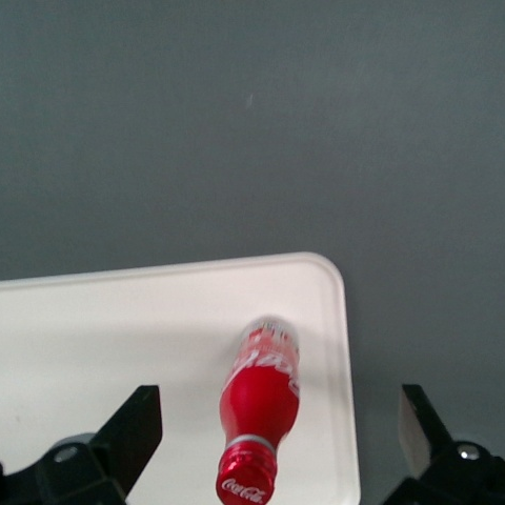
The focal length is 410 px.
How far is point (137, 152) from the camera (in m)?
0.343
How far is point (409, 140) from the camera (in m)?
0.352
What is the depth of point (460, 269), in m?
0.368
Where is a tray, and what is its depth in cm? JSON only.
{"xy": [97, 336], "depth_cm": 36.0}
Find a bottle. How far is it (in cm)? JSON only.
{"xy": [262, 406], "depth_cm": 24.3}
